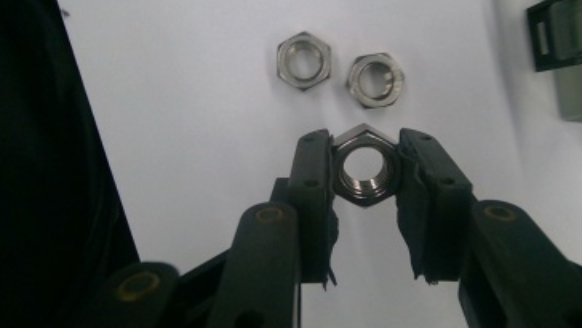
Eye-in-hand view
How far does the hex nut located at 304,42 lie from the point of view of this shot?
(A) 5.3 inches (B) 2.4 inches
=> A
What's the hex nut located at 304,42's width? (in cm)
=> 2.0 centimetres
